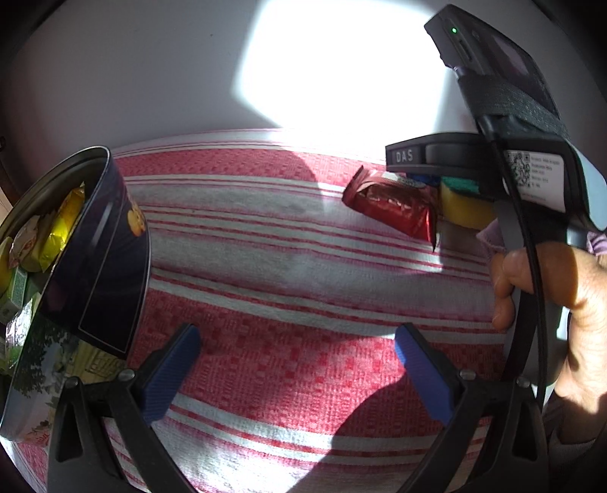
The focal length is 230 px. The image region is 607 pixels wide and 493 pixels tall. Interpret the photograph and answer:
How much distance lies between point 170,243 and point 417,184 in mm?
200

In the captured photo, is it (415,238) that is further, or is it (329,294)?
(415,238)

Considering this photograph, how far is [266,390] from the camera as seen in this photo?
0.347 ft

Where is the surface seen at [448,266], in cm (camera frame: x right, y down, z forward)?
(11.5, 0.5, 15.0)

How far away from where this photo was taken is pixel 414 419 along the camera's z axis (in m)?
0.09

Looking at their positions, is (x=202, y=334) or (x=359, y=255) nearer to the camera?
(x=202, y=334)

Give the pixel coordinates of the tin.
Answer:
(95, 258)

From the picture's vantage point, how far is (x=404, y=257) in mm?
155

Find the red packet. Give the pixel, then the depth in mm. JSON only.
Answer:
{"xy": [395, 205], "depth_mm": 152}

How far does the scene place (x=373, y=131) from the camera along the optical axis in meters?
0.27

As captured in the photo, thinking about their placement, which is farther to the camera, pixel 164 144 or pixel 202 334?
pixel 164 144

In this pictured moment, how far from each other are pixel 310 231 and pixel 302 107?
0.644ft

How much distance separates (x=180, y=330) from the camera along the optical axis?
0.324 feet

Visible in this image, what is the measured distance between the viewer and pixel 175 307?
13.2cm

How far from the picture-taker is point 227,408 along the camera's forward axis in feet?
0.32

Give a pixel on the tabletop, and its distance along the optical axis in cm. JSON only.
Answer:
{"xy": [304, 266], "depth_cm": 15.1}

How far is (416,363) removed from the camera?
3.40 inches

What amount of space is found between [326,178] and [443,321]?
0.16 m

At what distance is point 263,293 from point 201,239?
68 millimetres

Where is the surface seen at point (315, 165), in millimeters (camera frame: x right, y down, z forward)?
(19, -97, 223)
